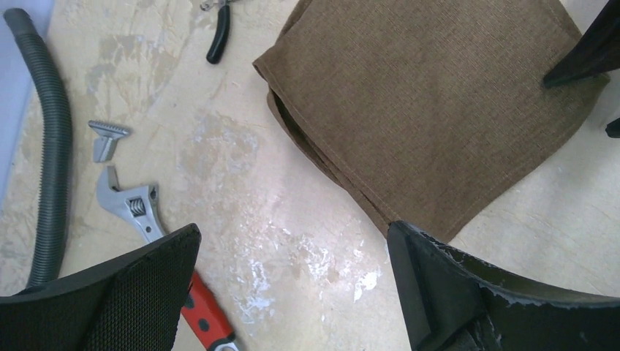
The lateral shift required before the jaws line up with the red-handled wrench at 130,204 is 19 cm to the left.
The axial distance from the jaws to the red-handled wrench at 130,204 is 12 cm.
